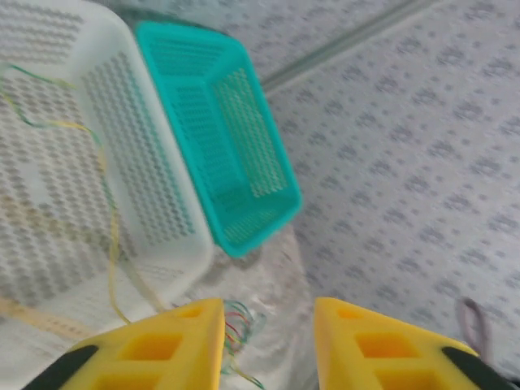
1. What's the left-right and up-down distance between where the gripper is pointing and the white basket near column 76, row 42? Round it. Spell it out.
Twenty-four centimetres left / seven centimetres up.
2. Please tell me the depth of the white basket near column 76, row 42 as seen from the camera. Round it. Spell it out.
Thirty-nine centimetres.
